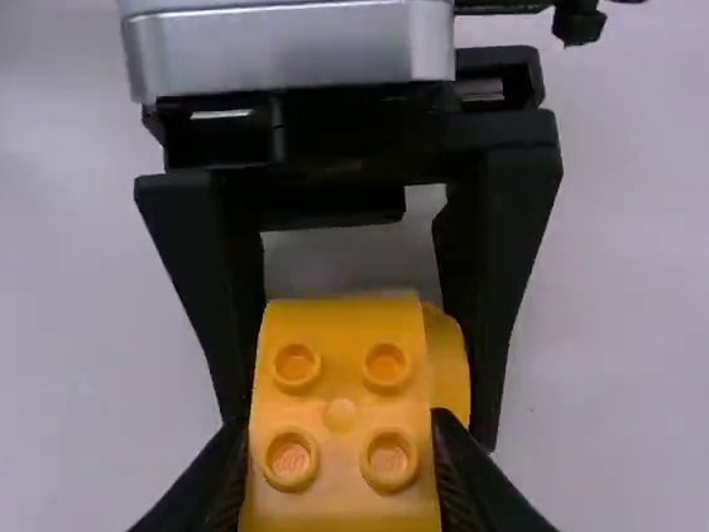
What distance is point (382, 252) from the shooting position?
0.596 ft

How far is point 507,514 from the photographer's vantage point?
0.193ft

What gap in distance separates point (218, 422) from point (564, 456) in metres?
0.098

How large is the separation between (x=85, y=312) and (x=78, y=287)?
1.2cm

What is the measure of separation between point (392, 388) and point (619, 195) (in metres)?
0.155

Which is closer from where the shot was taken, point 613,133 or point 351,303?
point 351,303

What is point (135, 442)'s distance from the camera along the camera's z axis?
0.141m

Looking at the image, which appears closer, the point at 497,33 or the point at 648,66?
the point at 648,66

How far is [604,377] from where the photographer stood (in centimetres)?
15.1

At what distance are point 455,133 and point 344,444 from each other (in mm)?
72

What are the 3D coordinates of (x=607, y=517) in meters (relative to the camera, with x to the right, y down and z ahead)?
(0.064, 0.064, 0.128)

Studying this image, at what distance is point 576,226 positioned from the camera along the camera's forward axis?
18.6 centimetres

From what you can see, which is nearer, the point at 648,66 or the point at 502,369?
the point at 502,369

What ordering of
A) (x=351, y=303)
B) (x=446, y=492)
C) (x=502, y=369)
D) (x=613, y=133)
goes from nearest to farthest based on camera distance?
(x=446, y=492)
(x=351, y=303)
(x=502, y=369)
(x=613, y=133)

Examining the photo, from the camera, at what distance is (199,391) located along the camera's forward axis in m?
0.150

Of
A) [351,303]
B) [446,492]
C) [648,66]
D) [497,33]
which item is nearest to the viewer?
[446,492]

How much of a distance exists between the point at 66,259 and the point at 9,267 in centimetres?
2.1

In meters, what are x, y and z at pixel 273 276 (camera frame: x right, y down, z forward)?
(-0.029, 0.004, 0.176)

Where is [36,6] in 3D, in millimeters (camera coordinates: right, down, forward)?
(-202, -164, 304)

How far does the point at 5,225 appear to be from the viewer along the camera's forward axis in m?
0.192

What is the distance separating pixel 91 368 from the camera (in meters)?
0.155

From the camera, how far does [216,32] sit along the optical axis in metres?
0.086

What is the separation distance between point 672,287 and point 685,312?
0.010m
